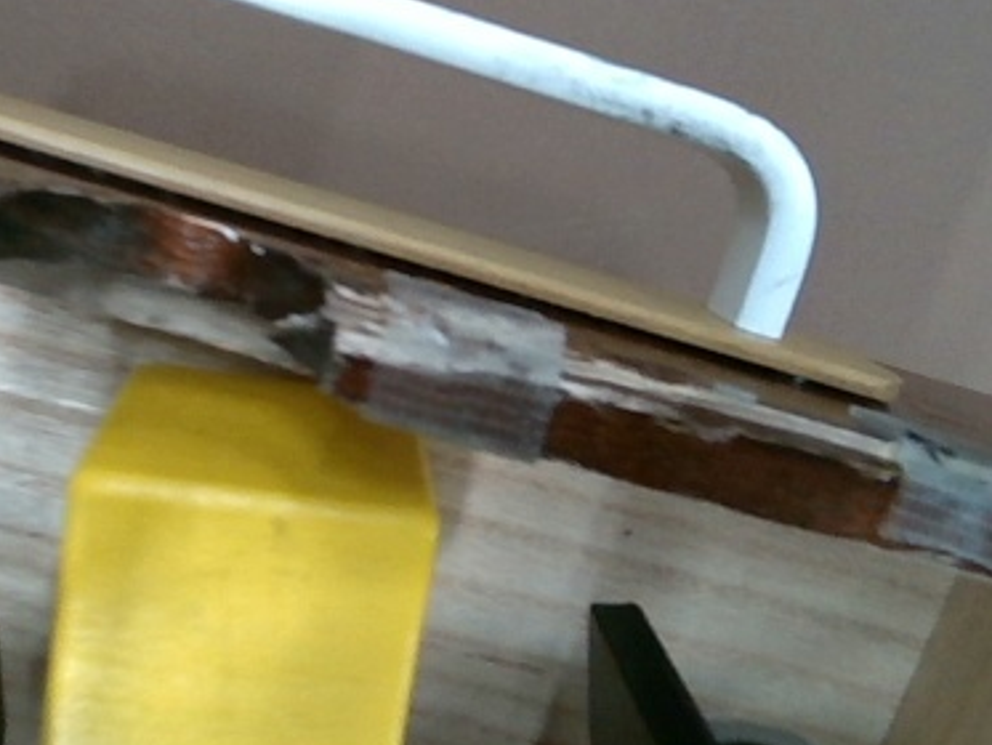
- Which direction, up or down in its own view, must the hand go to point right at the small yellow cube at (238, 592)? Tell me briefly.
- Camera frame says up.
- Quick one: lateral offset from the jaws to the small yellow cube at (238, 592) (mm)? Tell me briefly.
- Approximately 6 mm to the left.
